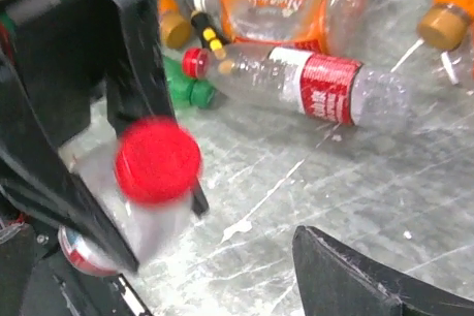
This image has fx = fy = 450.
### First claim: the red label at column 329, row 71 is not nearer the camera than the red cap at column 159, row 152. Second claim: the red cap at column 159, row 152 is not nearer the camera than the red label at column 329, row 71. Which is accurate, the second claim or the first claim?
the first claim

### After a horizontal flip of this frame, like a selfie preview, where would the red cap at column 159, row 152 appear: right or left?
right

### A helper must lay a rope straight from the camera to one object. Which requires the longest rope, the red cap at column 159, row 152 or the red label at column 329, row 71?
the red label

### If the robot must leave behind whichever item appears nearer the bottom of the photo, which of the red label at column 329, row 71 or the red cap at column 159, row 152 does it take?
the red label

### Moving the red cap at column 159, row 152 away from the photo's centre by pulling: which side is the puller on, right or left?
left

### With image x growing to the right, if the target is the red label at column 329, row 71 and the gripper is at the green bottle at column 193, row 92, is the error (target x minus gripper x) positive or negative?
positive

